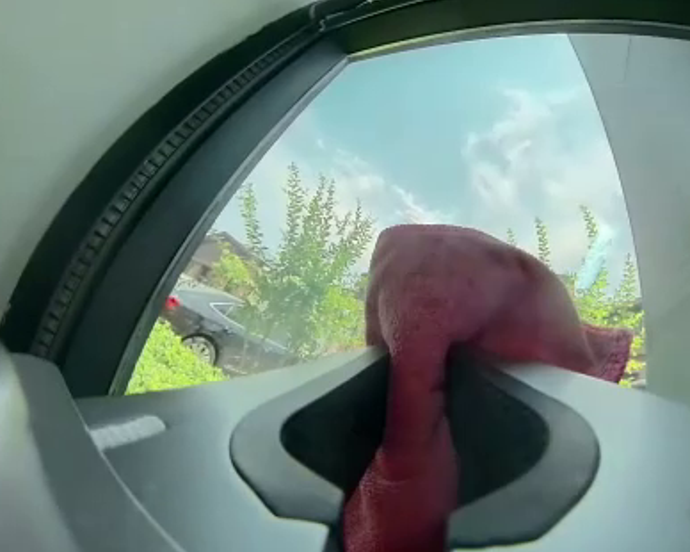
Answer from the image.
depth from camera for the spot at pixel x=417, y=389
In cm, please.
roughly 10.2 cm
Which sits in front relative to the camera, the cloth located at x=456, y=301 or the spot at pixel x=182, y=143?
the cloth located at x=456, y=301
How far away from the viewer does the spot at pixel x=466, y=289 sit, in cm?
roughly 9.4 cm
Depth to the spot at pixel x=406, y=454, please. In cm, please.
roughly 10.3 cm
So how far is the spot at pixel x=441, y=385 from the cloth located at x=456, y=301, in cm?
roughly 3.4 cm
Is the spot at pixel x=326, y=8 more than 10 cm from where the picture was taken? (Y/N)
Y
